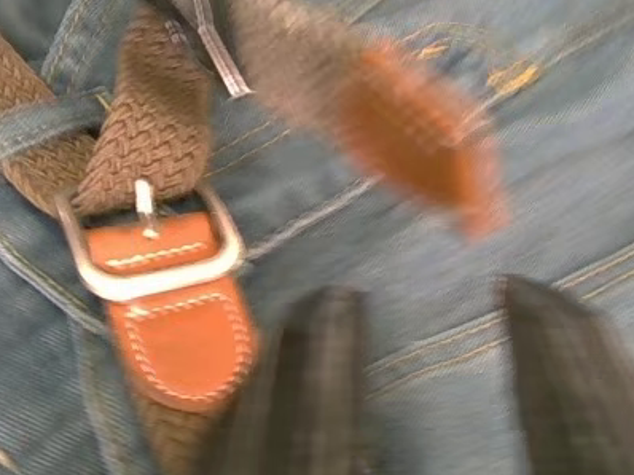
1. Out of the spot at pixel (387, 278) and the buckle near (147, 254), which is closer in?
The buckle near (147, 254)
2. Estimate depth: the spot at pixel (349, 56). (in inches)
Approximately 3.8 inches
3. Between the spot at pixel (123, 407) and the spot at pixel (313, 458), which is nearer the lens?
The spot at pixel (313, 458)
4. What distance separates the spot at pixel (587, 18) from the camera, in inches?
Approximately 9.2 inches
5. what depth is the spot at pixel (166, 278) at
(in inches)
Approximately 5.7 inches
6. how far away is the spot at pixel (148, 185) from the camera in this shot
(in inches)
Approximately 6.4 inches
